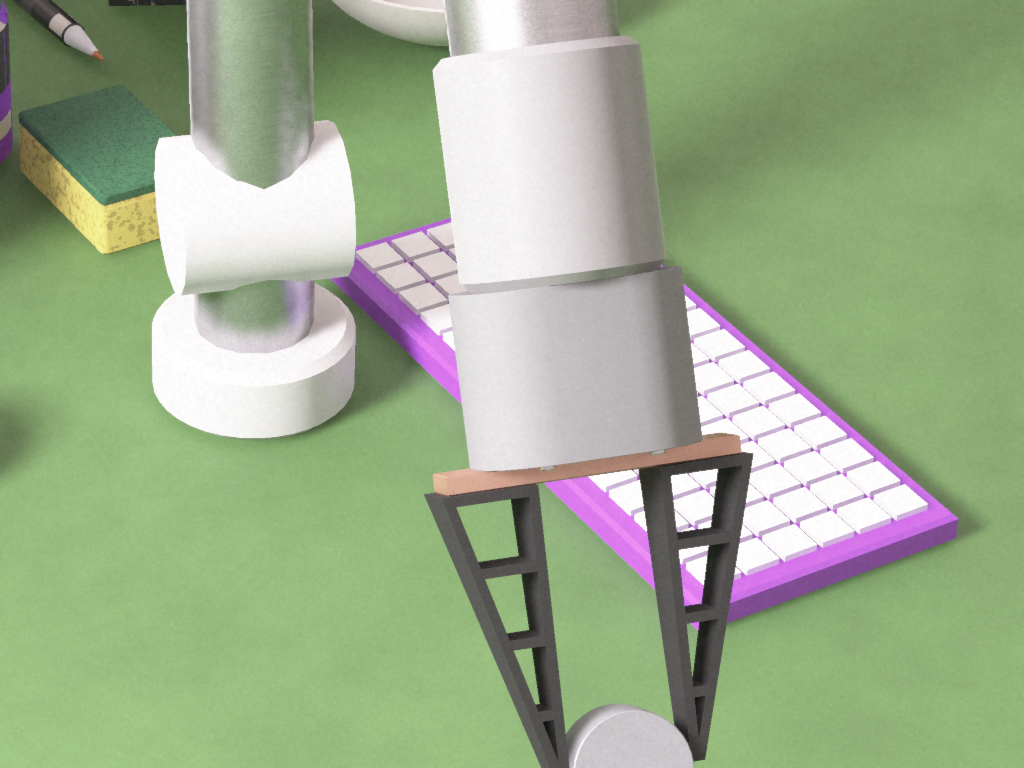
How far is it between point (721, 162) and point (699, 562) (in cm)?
34.1

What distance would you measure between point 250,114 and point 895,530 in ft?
1.040

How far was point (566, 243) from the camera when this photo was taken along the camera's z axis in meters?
1.166

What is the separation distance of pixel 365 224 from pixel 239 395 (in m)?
0.187

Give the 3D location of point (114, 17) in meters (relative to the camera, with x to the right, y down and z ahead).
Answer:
(-0.200, -0.184, 2.002)

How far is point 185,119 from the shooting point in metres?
1.923

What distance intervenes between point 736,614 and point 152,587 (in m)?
0.238

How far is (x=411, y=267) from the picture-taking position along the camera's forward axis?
179.3 centimetres

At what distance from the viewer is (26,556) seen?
1.634 meters

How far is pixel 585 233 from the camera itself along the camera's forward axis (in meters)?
1.166

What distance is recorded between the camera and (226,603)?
161.4 centimetres

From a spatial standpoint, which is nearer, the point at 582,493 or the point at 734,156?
the point at 582,493

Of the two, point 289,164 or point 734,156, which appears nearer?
point 289,164

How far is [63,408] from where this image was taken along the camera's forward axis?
1.722m

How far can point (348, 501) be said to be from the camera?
167.4 centimetres

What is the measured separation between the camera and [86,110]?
1.862m

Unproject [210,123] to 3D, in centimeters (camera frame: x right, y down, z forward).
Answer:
(-12.5, -10.8, 164.7)

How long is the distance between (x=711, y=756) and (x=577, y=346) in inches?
16.13

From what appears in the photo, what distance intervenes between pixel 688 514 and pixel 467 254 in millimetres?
482

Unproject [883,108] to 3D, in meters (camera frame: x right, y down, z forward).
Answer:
(0.183, -0.135, 1.958)
